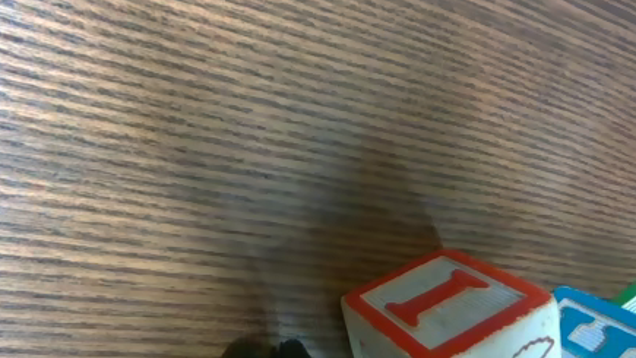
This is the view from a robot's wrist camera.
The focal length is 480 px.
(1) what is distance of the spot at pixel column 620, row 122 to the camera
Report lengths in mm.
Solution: 136 mm
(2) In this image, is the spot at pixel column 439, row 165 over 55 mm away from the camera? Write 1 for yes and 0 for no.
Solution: 1
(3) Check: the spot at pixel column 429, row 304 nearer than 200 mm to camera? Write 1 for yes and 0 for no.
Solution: 1
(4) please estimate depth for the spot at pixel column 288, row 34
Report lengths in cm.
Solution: 8.9 cm
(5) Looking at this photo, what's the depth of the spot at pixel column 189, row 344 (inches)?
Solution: 3.6 in
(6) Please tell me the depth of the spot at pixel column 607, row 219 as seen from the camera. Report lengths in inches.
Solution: 5.6 in
